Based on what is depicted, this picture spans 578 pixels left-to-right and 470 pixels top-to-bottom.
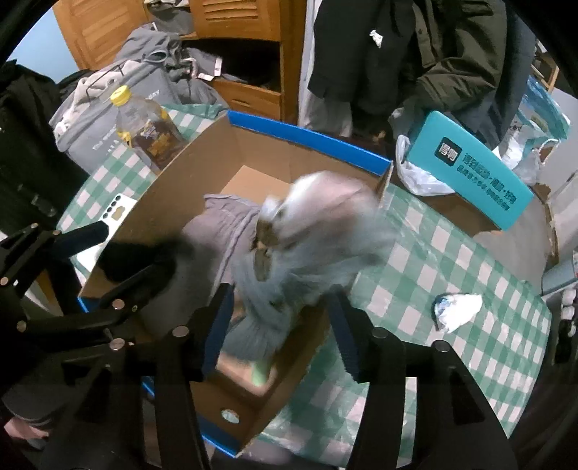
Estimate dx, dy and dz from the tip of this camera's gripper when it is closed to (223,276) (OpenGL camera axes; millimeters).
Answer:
(-63, -10, -105)

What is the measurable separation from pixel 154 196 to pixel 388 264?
0.309 meters

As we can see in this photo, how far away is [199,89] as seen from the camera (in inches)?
28.33

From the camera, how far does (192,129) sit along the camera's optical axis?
39.8 centimetres

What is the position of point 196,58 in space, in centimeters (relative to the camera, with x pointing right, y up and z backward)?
(-35.0, 73.4, -67.2)

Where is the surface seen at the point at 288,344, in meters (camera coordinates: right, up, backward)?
(0.010, -0.127, -0.236)

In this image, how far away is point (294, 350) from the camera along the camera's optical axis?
0.231 m

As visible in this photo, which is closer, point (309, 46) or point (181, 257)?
point (181, 257)

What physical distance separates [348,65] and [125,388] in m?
0.572

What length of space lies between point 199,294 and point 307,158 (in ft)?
0.680

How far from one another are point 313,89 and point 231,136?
301 millimetres

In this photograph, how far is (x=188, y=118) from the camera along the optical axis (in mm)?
410

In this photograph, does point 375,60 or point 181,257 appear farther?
point 375,60

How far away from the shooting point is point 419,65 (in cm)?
32.5

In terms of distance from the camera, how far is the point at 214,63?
698 millimetres

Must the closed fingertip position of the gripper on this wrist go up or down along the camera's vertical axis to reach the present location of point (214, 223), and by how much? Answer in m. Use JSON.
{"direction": "up", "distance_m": 0.049}

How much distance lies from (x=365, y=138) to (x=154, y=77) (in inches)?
27.91

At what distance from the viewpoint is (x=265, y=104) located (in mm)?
727

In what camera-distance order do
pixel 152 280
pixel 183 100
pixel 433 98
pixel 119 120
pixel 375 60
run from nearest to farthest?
pixel 152 280 → pixel 119 120 → pixel 433 98 → pixel 375 60 → pixel 183 100

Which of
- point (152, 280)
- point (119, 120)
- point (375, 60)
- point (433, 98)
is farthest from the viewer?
point (375, 60)

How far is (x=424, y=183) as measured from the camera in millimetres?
402

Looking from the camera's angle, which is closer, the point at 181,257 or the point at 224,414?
the point at 224,414

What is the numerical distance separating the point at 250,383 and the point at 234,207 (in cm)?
21.3

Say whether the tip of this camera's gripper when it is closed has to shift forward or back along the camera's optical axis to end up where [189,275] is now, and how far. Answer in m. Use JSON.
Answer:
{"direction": "forward", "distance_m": 0.102}

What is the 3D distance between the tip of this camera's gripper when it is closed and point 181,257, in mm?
155

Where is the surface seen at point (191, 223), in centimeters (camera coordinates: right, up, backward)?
(-10.5, 1.2, -25.1)

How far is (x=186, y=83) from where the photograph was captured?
27.04 inches
